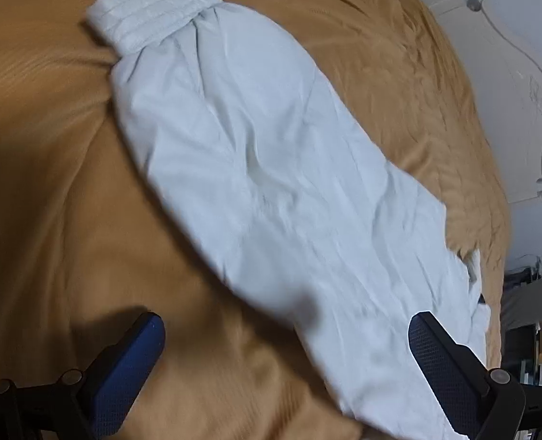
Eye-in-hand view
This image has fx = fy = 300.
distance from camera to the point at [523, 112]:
117.5 centimeters
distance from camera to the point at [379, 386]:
21.0 centimeters
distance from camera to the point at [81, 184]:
11.8 centimeters
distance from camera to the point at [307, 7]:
32.2 centimeters
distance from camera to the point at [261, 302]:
15.7 centimeters
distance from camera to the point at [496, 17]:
92.5 centimeters
